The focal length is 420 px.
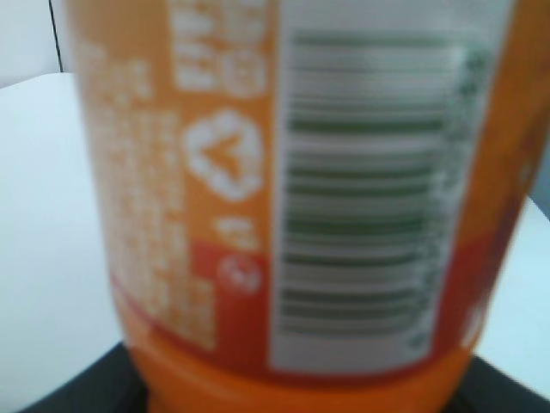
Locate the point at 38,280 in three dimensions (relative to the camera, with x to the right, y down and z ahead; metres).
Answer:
(-0.126, 0.047, 0.228)

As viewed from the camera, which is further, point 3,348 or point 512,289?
point 512,289

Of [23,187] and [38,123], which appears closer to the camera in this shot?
[23,187]

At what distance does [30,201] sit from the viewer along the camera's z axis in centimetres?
29.7

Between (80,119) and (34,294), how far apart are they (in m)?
0.28

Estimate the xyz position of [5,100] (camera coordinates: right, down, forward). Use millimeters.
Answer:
(-309, -106, 488)

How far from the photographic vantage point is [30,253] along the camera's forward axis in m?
0.25

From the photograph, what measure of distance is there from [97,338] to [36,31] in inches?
21.85

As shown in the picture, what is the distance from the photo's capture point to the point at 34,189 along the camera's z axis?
0.31 meters

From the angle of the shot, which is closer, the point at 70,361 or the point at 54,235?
the point at 70,361

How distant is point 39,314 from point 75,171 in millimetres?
163

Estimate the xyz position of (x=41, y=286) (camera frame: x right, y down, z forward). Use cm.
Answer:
(-12.2, 4.9, 22.4)

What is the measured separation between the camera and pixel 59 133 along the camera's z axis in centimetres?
41.0

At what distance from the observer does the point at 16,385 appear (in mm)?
172

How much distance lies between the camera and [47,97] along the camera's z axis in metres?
0.51

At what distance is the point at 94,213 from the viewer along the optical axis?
28.9 centimetres

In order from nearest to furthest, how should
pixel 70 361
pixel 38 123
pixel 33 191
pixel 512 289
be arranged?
1. pixel 70 361
2. pixel 512 289
3. pixel 33 191
4. pixel 38 123

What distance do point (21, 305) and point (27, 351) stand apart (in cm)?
3.2

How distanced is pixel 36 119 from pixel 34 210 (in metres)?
0.20

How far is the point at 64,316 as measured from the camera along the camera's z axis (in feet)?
0.68

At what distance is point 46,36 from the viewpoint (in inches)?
24.00

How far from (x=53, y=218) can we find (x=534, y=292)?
299mm

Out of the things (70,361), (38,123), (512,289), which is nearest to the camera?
(70,361)
